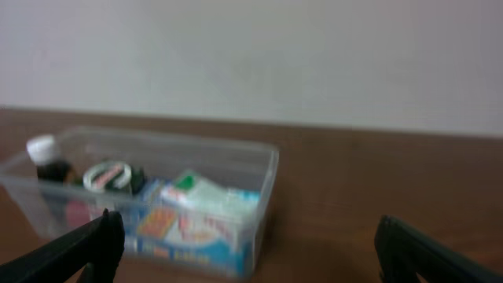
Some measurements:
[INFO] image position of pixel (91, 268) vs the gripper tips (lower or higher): lower
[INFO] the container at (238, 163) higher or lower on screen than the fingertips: higher
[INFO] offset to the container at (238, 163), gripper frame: left 1.5 cm / down 9.4 cm / forward 21.8 cm
